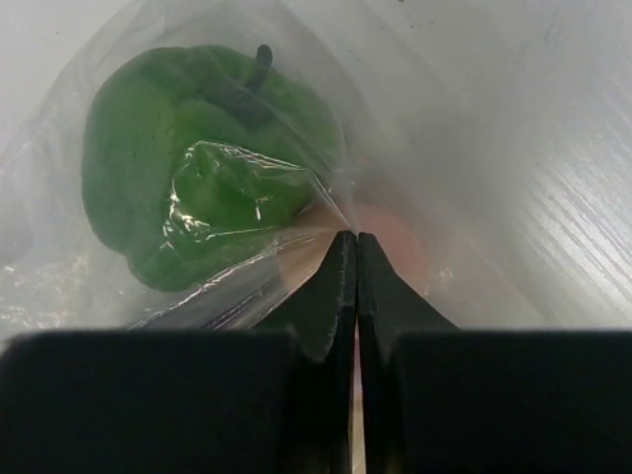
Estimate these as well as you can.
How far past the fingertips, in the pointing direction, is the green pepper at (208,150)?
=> about 19mm
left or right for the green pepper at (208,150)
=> left
